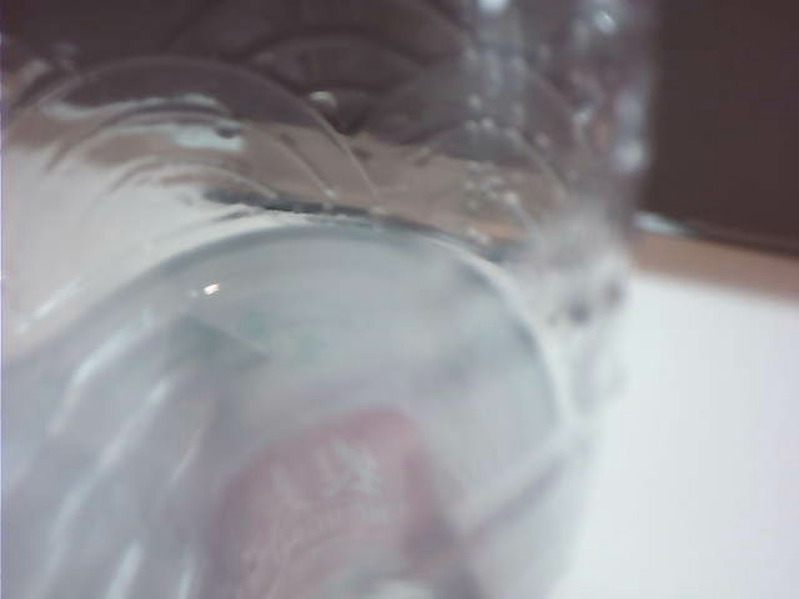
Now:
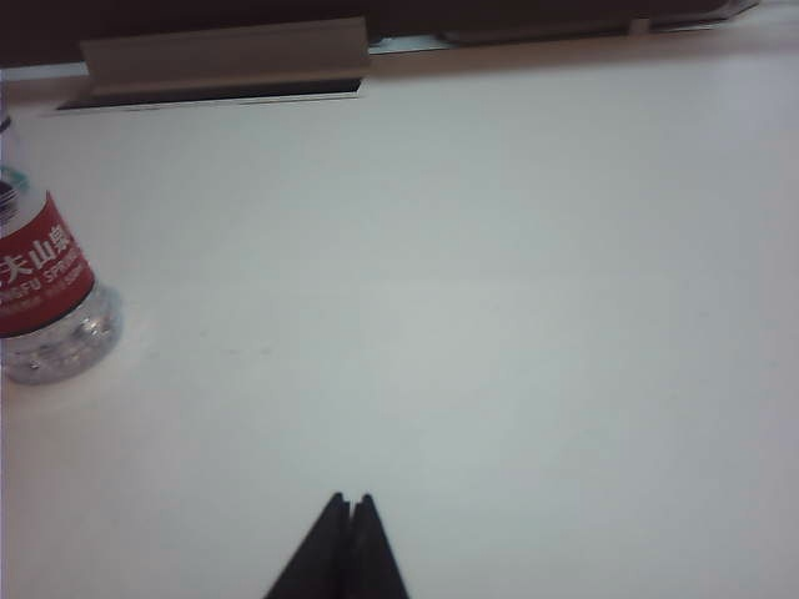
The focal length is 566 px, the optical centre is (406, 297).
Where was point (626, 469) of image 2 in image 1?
out of view
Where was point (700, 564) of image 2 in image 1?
out of view
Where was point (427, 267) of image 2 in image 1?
out of view
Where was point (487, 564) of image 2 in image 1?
out of view
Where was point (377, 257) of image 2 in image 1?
out of view
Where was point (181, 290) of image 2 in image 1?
out of view
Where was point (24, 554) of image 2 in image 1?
out of view
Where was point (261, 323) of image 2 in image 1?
out of view
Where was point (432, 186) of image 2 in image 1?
out of view
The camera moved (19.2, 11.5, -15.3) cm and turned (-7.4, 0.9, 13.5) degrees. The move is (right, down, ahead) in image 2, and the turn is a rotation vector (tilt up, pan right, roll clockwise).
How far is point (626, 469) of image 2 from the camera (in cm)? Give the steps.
Same point in image 1: out of view, so can't triangulate
Depth by eye ≈ 22.1 cm
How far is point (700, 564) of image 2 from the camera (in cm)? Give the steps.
Same point in image 1: out of view, so can't triangulate
Depth by eye ≈ 19.0 cm
